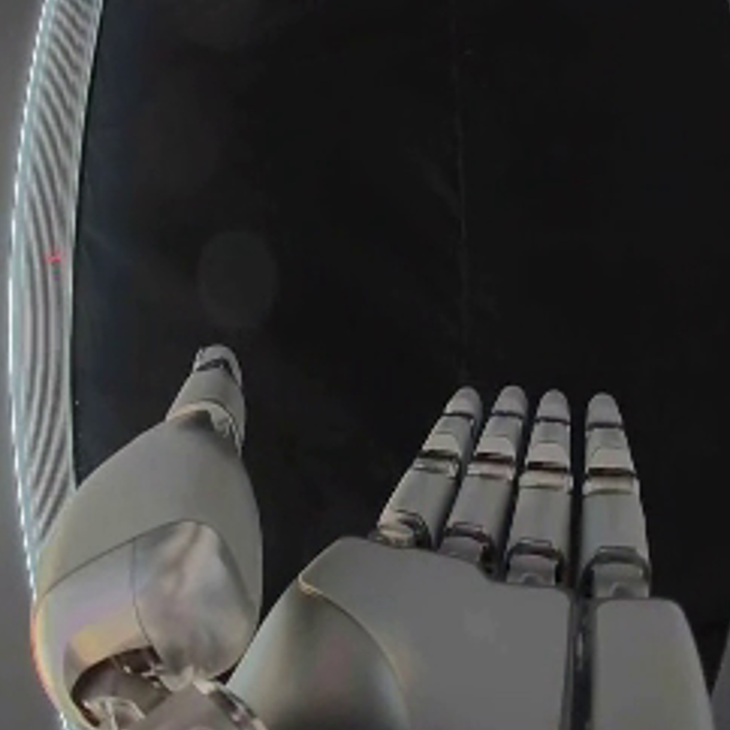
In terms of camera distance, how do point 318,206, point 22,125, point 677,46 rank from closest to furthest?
point 677,46 < point 318,206 < point 22,125

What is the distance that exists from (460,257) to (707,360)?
373 mm

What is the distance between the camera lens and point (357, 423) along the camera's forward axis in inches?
27.18

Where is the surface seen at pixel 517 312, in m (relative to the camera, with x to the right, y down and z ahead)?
(0.216, -0.057, 0.553)

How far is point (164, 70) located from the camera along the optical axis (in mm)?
876

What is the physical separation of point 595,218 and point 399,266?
298 mm

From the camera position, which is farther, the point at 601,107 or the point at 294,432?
the point at 294,432

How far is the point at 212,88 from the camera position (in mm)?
795

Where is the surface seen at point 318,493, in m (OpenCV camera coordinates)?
(-0.085, 0.188, 0.734)

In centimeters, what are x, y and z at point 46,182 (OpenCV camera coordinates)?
(-105.0, -45.4, 103.4)

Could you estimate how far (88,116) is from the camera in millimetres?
1082

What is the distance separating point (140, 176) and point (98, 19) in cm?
72.3

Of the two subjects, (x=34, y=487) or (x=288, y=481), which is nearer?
(x=288, y=481)

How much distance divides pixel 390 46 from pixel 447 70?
4.45 inches

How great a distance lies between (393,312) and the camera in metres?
0.64

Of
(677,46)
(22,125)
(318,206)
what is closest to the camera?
(677,46)

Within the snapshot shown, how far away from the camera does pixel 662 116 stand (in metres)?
0.42

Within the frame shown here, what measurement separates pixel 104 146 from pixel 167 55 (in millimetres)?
354

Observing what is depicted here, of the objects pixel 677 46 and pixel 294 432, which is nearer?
pixel 677 46

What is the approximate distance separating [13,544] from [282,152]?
4.703 ft

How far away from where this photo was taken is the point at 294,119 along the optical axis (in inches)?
27.47

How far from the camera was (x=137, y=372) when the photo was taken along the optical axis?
99.2cm

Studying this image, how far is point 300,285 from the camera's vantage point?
720 millimetres
